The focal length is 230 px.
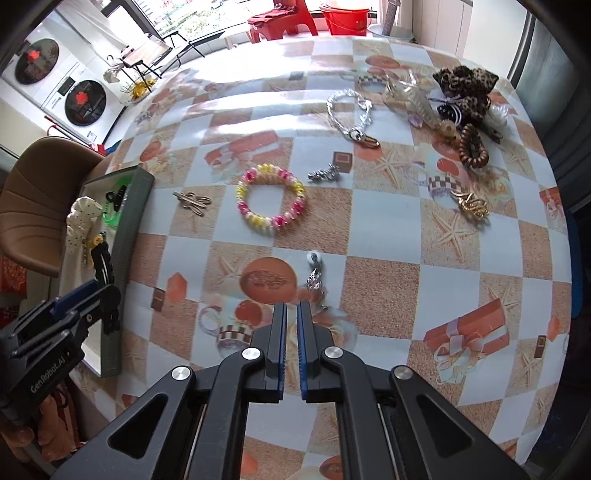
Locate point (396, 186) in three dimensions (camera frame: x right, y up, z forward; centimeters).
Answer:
(10.1, 6.2, 19.1)

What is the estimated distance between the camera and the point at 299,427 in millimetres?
158

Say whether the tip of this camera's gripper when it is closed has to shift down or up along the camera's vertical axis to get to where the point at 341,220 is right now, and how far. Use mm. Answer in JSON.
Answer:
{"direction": "up", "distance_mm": 64}

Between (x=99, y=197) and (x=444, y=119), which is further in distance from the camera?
(x=99, y=197)

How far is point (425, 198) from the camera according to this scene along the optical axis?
0.182 metres

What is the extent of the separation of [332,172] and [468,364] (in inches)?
8.83

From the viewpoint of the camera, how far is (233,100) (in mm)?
273

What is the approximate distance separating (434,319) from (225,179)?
249 millimetres

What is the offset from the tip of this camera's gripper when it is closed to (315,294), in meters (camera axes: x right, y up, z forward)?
(0.021, 0.001, 0.056)

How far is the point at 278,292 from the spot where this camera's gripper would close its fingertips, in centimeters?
6.5

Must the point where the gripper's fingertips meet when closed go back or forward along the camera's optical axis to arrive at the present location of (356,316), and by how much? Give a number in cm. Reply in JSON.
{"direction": "forward", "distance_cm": 4.4}

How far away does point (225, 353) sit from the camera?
190 mm

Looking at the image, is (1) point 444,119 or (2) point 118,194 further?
(2) point 118,194

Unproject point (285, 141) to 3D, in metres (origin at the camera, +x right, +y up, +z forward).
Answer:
(-0.005, 0.122, 0.231)

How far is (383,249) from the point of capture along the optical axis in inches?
7.14

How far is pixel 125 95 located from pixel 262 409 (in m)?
2.775

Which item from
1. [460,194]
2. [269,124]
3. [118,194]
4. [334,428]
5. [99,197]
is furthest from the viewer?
[99,197]

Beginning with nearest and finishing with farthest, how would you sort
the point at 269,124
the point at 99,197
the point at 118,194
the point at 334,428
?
the point at 334,428, the point at 269,124, the point at 118,194, the point at 99,197

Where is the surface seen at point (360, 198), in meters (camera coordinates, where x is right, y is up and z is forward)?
(0.065, 0.049, 0.196)

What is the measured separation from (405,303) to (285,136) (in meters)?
0.210

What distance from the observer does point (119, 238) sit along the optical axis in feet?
0.736

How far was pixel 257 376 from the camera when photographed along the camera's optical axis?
0.220 feet

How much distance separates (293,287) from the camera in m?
0.191

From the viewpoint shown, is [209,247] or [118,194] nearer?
[209,247]

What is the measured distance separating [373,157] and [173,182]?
0.794ft

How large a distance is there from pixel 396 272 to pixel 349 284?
0.041 metres

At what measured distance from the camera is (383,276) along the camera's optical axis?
17.6cm
